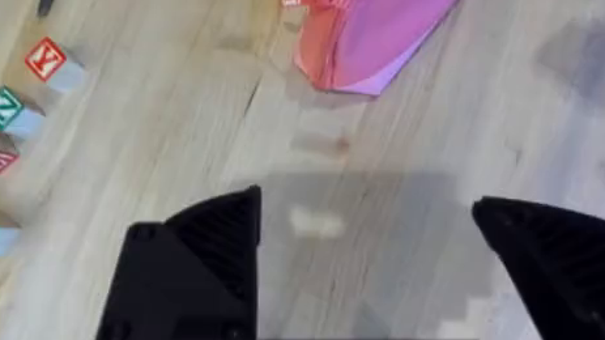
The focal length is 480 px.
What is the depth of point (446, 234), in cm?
35.6
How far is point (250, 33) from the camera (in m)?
0.406
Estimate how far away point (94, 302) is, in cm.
38.8
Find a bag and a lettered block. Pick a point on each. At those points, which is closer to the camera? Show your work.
Bag: at (371, 21), depth ~ 31.9 cm
Lettered block: at (49, 62), depth ~ 39.5 cm
Compare the depths: 31.9 < 39.5
Answer: bag
